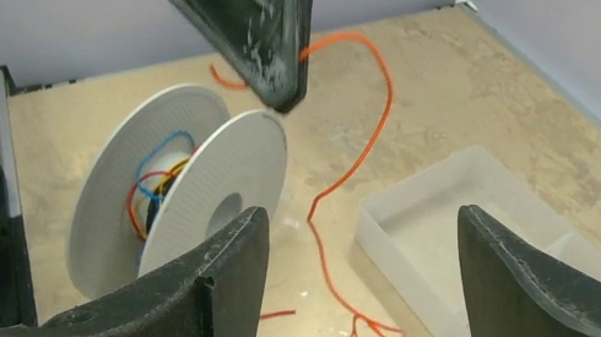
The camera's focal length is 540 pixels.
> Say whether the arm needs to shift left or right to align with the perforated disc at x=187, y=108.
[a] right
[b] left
[b]
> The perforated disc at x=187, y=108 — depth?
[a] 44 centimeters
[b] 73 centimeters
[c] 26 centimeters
[a]
